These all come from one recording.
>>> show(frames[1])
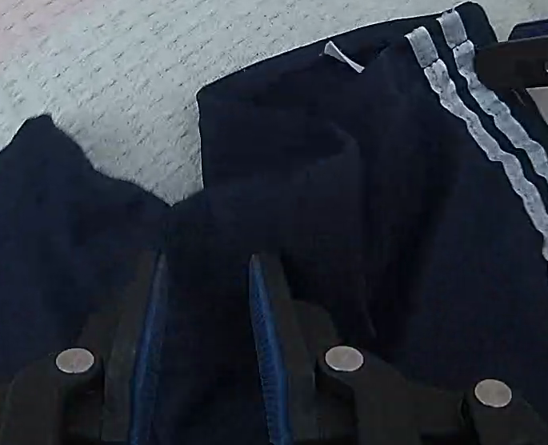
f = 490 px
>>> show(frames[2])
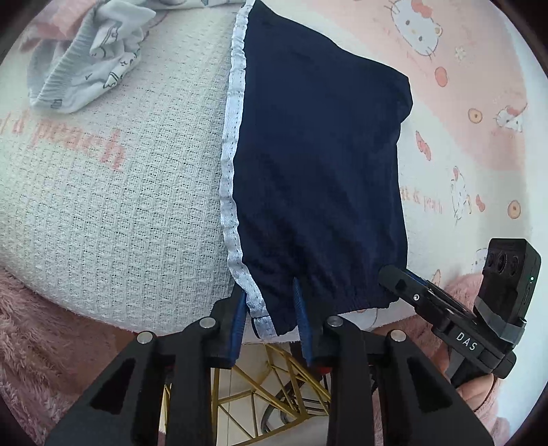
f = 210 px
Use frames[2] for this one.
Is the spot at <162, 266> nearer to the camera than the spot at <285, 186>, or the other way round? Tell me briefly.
The spot at <162, 266> is nearer the lens.
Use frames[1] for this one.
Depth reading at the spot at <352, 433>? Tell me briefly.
Maybe 7.3 centimeters.
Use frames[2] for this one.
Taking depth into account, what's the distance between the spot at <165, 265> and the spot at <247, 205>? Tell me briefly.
Close to 6.4 centimeters.
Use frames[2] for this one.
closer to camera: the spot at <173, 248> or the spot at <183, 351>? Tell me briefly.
The spot at <183, 351> is nearer the lens.
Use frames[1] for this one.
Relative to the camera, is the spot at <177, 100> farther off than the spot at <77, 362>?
yep
